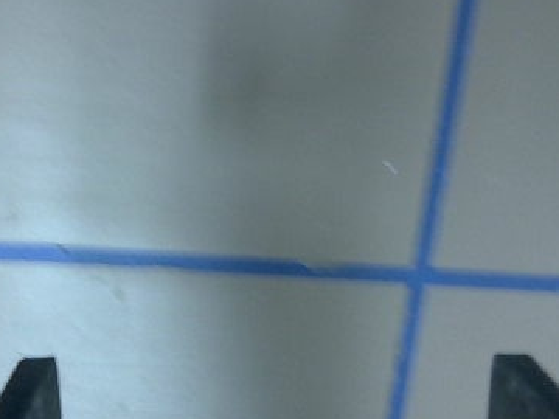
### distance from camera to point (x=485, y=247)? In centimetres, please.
40 centimeters

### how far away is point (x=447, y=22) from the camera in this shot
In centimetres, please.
37 centimeters

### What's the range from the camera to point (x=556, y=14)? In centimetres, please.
37 centimeters

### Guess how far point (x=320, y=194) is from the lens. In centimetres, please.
38 centimeters

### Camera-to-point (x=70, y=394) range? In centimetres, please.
39 centimeters

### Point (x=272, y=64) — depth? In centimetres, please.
36 centimeters

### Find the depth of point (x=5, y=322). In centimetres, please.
38 centimeters

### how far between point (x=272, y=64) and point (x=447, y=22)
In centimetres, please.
9 centimeters

